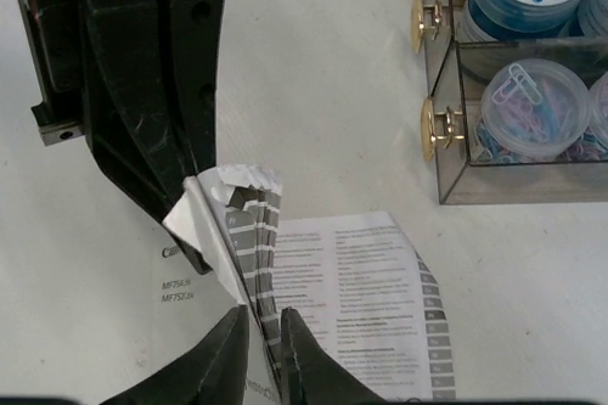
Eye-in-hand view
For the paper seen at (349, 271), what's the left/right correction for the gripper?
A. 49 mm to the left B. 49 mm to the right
B
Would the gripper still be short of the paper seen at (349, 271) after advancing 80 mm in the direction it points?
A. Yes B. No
A
